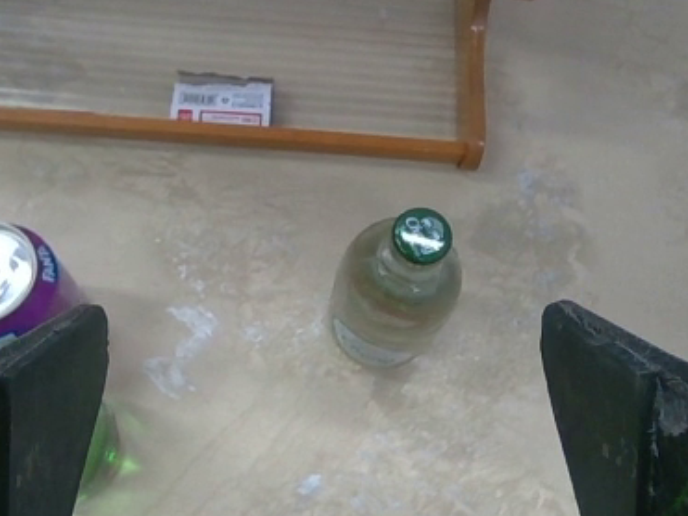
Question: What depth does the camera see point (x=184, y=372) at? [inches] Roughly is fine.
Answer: 18 in.

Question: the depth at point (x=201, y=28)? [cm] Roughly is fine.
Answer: 55 cm.

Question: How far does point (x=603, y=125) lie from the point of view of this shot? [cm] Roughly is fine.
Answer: 55 cm.

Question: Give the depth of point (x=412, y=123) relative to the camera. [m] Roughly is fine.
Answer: 0.54 m.

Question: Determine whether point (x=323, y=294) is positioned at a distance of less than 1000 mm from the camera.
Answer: Yes.

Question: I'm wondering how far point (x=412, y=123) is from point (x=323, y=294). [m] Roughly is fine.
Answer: 0.15 m.

